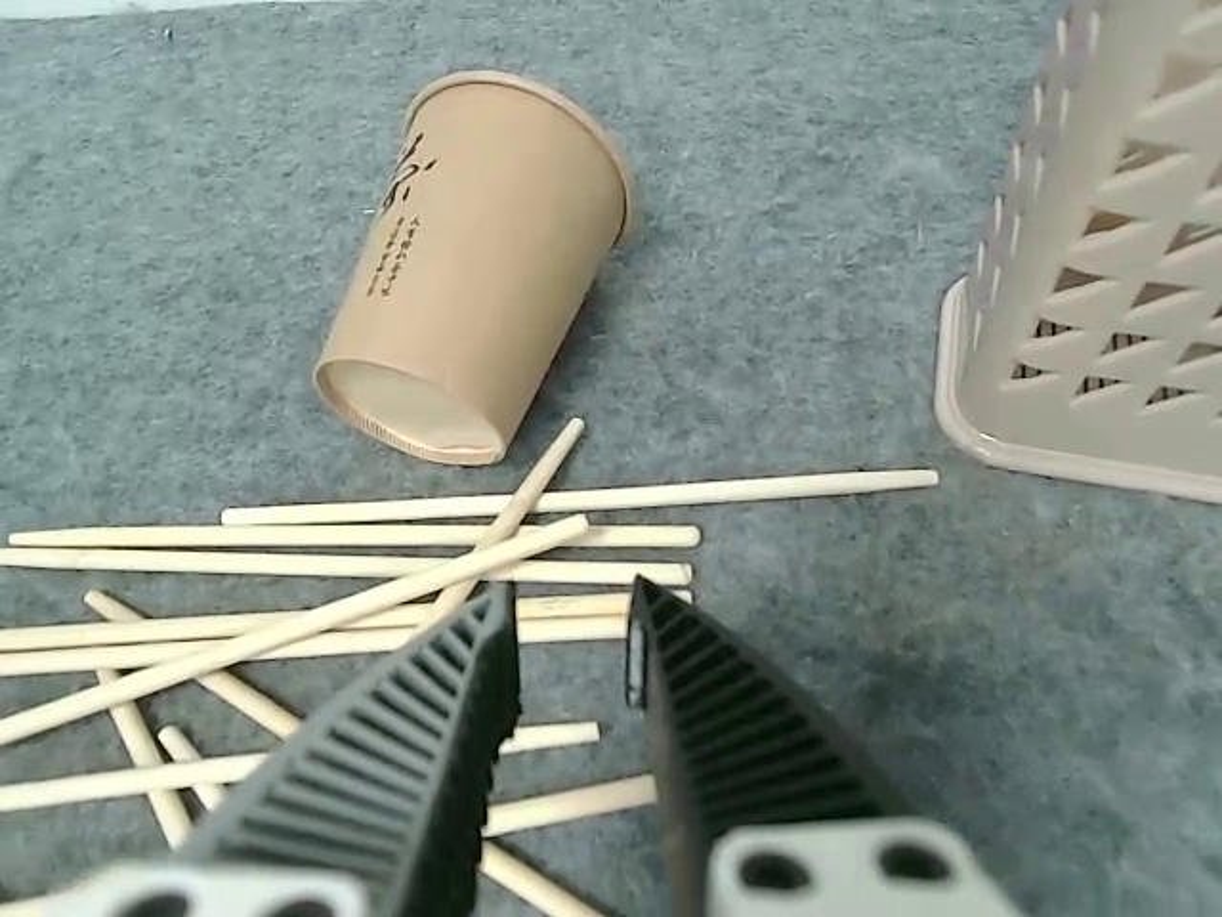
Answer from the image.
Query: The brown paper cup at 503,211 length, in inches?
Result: Roughly 3.9 inches.
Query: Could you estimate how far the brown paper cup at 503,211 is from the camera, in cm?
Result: Roughly 20.9 centimeters.
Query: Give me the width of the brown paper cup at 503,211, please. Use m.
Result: Roughly 0.056 meters.
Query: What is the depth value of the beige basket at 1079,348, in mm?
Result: Roughly 178 millimeters.
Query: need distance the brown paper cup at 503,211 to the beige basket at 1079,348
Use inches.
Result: Roughly 5.2 inches.
